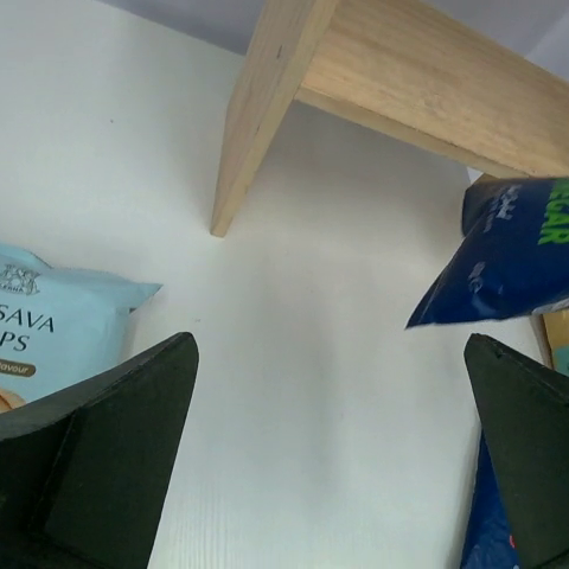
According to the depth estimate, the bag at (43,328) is 308 mm from the camera.
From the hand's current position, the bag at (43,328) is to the left.
